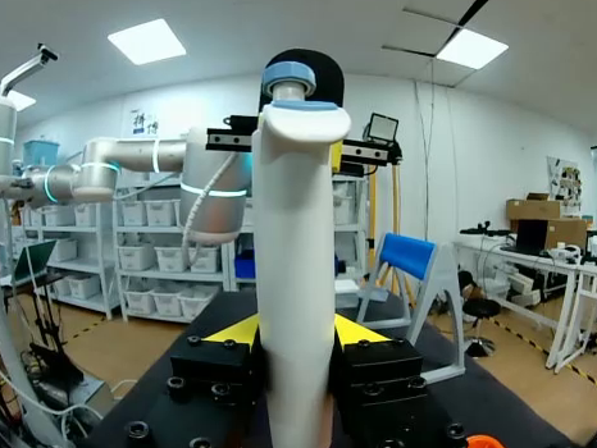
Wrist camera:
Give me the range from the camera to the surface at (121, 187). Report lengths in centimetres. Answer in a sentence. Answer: In camera coordinates, the surface at (121, 187) has a depth of 221 centimetres.
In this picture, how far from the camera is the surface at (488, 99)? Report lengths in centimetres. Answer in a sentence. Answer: Seen from the camera, the surface at (488, 99) lies at a depth of 271 centimetres.
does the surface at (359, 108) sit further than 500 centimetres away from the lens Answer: Nope
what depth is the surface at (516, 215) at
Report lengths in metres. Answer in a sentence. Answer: The estimated depth of the surface at (516, 215) from the camera is 2.50 metres.
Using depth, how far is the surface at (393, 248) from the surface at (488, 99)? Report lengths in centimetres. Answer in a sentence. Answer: A string stretched from the surface at (393, 248) to the surface at (488, 99) would measure 362 centimetres.
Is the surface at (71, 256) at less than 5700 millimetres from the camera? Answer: Yep
